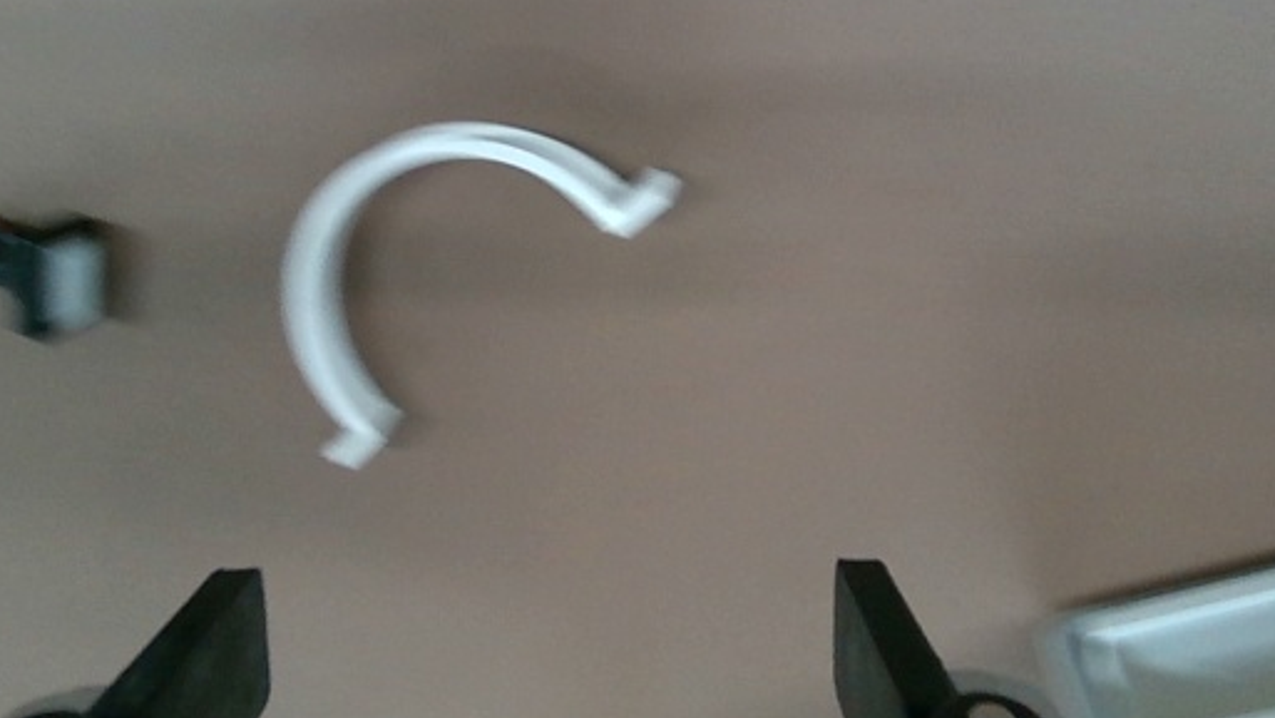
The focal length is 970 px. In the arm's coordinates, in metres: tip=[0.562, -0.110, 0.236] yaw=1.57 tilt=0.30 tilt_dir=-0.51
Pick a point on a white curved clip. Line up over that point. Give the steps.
White curved clip: pixel (622, 207)
Going straight down, the gripper lands at: (678, 165)
Gap right in the picture: about -0.020 m
Gap up in the picture: about -0.011 m
Picture right, in the arm's axes = (cos(yaw), sin(yaw)) = (cos(1.57), sin(1.57)) = (0.001, 1.000)
Picture up, in the arm's axes = (-sin(yaw), cos(yaw)) = (-1.000, 0.001)
Move = gap right * picture right + gap up * picture up = -0.020 * (0.001, 1.000) + (-0.011) * (-1.000, 0.001) = (0.011, -0.020) m
New position = tip + move = (0.562, -0.110) + (0.011, -0.020) = (0.573, -0.130) m
Distance to move = sqrt(0.011^2 + (-0.020)^2) = 0.023 m
Lined up before moving (within 0.02 m)? 0.023 >= 0.02, so no
